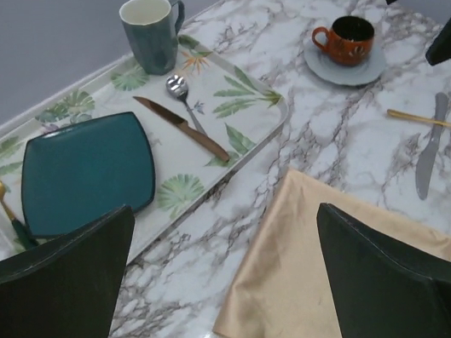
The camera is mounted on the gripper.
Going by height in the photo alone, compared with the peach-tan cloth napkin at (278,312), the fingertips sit higher.
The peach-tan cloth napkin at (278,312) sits 0.306 m from the gripper's fingertips.
